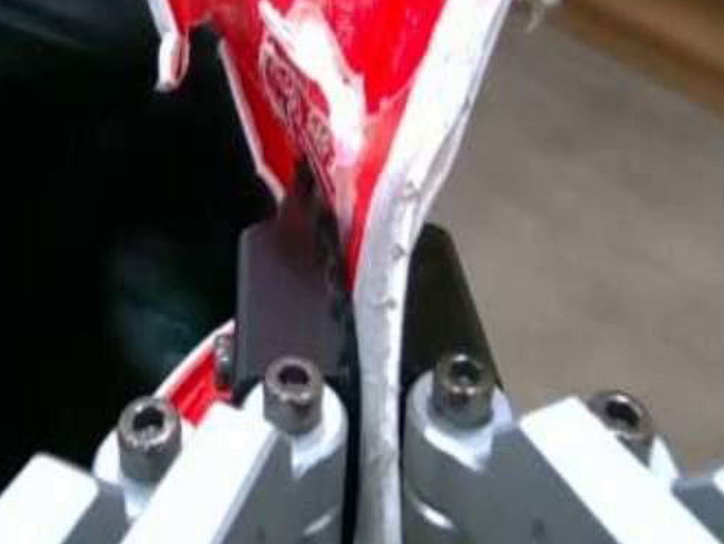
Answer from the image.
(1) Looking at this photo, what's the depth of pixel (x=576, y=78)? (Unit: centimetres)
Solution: 107.4 centimetres
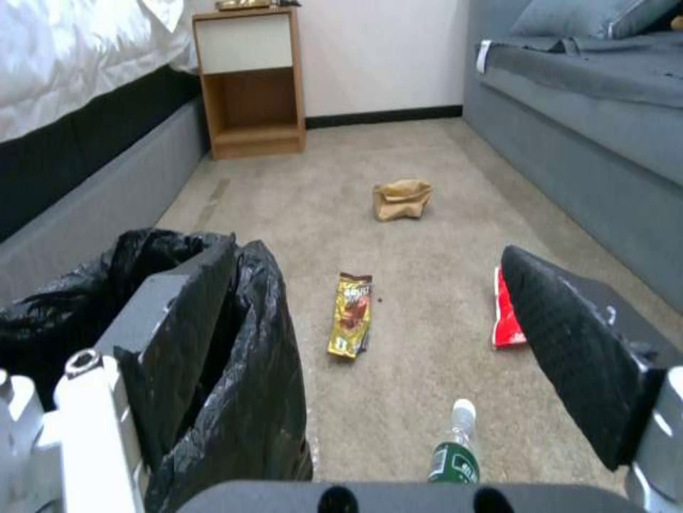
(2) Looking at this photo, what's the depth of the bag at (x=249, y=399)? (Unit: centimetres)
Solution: 24.6 centimetres
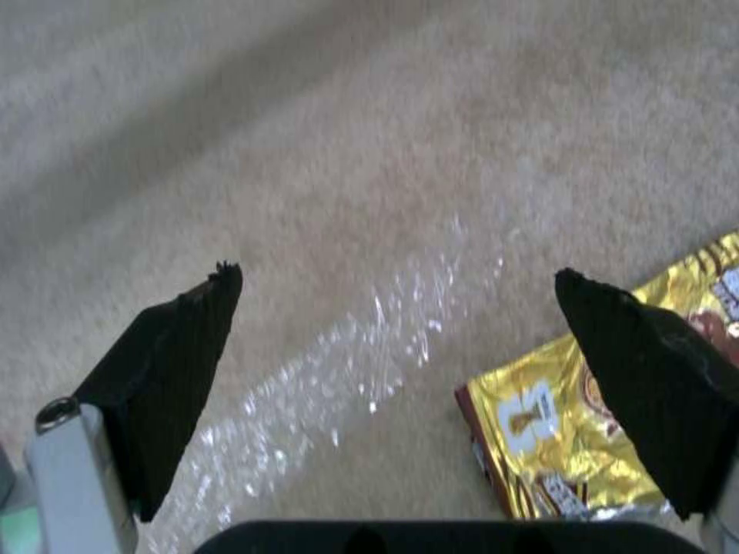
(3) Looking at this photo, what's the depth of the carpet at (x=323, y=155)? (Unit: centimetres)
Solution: 26.5 centimetres
